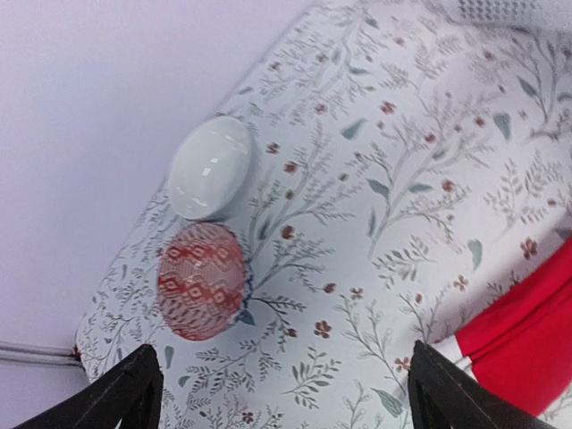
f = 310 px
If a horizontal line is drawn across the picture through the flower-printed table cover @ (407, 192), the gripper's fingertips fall below it.
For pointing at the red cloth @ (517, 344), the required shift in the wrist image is down.
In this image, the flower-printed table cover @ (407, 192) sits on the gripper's right.
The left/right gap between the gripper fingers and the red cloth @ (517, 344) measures 16.3 centimetres to the right.
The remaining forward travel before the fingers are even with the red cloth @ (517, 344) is 3.9 centimetres.
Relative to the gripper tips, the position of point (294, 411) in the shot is lower.
